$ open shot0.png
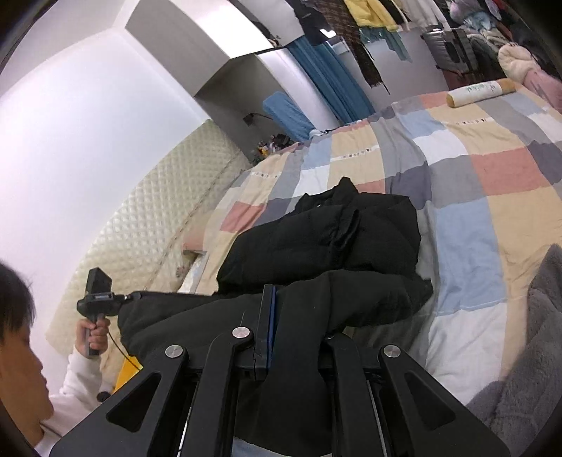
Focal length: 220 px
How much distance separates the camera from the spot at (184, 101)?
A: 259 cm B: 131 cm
B
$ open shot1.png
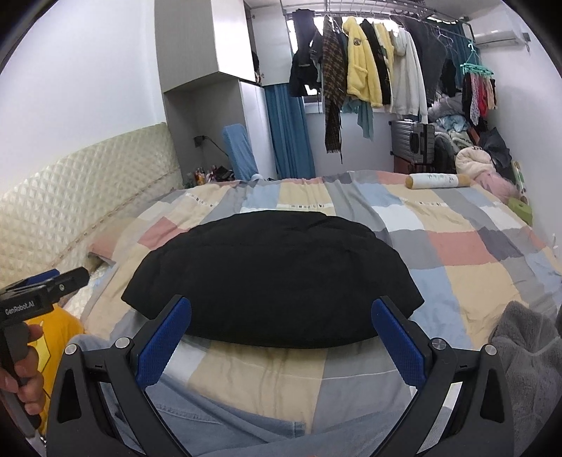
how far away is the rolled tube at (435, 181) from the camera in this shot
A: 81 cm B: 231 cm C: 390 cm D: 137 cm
A
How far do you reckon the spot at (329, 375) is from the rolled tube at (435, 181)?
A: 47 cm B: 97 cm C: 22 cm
B
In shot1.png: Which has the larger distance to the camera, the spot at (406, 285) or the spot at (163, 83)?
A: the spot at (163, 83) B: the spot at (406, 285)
A
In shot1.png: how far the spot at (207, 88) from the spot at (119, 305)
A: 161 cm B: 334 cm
A
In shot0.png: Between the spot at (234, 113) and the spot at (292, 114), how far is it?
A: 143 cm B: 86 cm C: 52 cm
C
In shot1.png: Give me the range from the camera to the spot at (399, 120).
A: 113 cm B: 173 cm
B
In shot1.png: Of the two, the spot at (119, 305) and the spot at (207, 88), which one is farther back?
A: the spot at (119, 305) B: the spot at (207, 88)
B
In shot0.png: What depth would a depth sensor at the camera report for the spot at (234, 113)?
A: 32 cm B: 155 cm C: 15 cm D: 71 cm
B
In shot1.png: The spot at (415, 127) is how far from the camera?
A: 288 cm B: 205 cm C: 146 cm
C
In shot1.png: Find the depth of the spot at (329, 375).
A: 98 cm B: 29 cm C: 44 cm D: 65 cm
B
